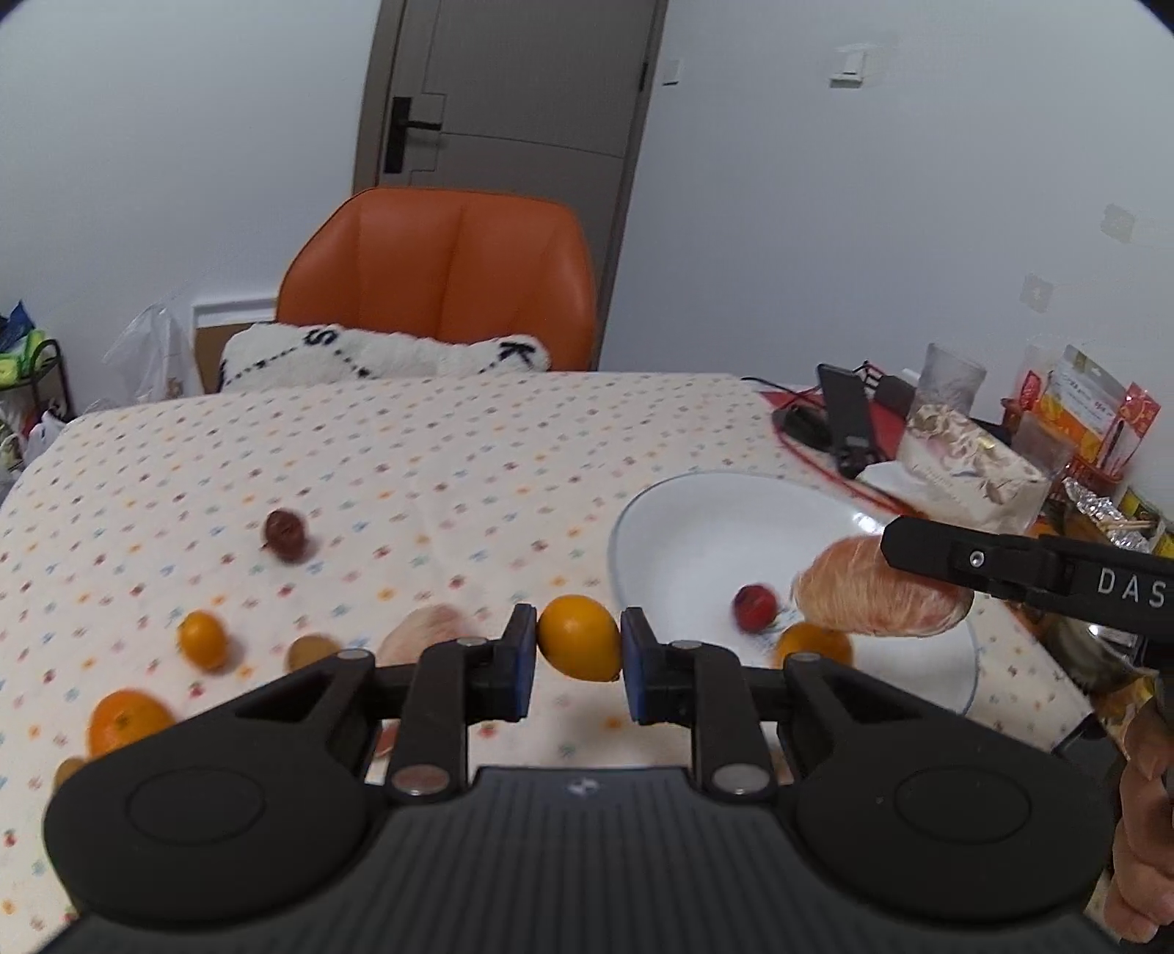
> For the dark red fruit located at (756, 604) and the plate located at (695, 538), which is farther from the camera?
The plate lies farther out.
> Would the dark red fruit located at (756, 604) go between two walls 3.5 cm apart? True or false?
True
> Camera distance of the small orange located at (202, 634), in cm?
About 18.0 cm.
